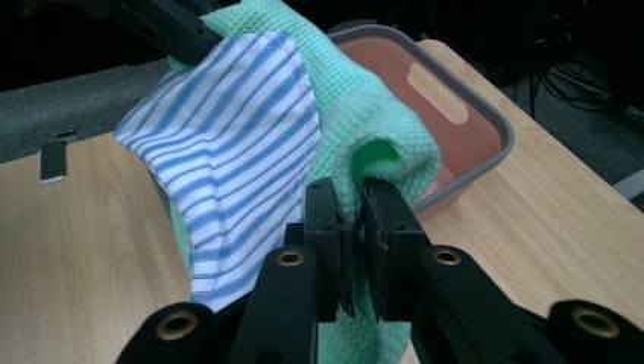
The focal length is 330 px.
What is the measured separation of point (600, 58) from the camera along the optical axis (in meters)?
1.64

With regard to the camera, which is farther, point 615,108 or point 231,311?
point 615,108

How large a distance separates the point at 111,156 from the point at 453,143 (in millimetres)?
346

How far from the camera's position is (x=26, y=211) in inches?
11.64

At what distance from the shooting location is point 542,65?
1.53 metres

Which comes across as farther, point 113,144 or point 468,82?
point 468,82

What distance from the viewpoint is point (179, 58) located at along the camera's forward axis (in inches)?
5.61

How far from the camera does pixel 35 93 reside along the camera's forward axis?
1.21 metres

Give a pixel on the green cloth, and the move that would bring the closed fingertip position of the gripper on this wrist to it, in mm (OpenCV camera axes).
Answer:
(380,152), offset (8, -15, -16)

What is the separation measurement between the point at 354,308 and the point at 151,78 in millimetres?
1462

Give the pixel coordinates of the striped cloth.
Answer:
[228,166]

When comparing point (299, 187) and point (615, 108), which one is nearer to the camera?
point (299, 187)

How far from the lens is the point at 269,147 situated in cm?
14.0

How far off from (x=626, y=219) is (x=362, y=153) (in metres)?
0.39

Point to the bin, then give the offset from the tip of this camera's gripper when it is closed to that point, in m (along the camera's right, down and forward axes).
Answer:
(456,129), offset (0.123, -0.057, 0.209)

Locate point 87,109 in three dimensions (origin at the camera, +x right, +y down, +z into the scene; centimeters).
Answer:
(-84.7, -26.0, 118.5)

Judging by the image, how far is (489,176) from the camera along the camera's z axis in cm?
35.7

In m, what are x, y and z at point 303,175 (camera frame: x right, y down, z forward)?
(-0.007, -0.003, 0.128)

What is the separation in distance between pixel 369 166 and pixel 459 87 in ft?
0.80

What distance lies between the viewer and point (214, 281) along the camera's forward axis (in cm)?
11.1
